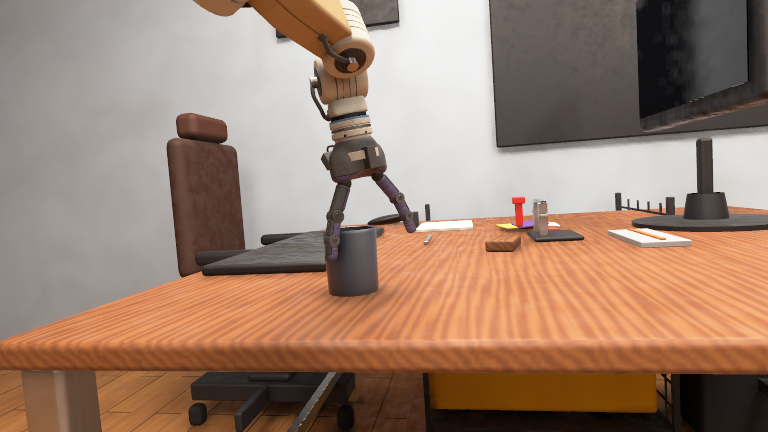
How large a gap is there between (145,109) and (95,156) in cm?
38.5

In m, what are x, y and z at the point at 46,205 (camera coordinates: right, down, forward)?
(-1.833, -0.057, 2.503)

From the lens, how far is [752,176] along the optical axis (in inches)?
74.84

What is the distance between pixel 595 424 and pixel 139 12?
106.91 inches

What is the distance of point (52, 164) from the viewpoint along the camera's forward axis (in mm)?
2477

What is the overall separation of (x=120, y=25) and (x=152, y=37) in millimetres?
191

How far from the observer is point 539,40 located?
1980mm

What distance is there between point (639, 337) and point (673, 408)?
1.36 metres

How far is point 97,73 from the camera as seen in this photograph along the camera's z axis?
2.39 meters

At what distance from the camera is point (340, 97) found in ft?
2.12

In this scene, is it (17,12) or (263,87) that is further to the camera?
(17,12)

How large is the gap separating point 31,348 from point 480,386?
4.559 feet

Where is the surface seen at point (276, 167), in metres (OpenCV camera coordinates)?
(-0.527, -0.238, 2.258)

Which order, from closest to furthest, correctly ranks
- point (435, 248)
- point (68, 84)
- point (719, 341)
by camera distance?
point (719, 341) < point (435, 248) < point (68, 84)

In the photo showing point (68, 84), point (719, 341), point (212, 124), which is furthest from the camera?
point (68, 84)

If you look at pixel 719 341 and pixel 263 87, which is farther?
pixel 263 87

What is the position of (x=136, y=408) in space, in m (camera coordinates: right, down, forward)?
(-1.082, 0.841, 2.015)

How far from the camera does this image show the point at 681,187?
1.95 metres

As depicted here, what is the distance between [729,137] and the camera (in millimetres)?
1905

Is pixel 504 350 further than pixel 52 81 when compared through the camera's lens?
No

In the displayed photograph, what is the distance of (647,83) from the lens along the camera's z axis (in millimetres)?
1383

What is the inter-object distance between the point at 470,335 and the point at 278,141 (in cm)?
194.3

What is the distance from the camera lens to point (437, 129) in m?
2.11
